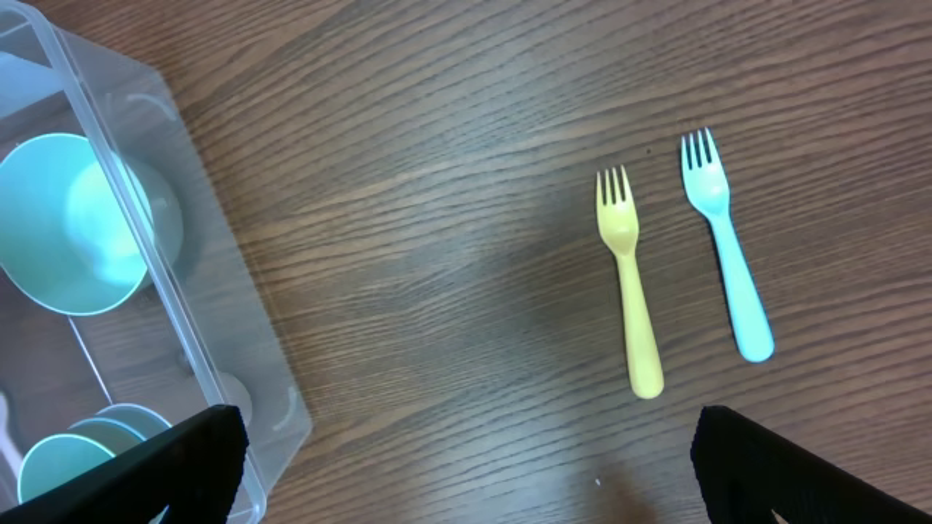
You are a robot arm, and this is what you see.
Moving right, would the gripper be retreating from the container @ 190,334? Yes or no?
Yes.
Judging by the photo, are the gripper fingertips left of the yellow fork @ 616,213 or right of it?
Left.
Looking through the camera, how would the container @ 190,334 have to move, left/right, up/down and forward/back, to end up at the pale blue fork @ 704,172?
30.2 centimetres to the right, 9.6 centimetres up and 4.0 centimetres forward.
Quick one: in the image, is the container @ 190,334 down or up from the yellow fork @ 616,213?
Down.
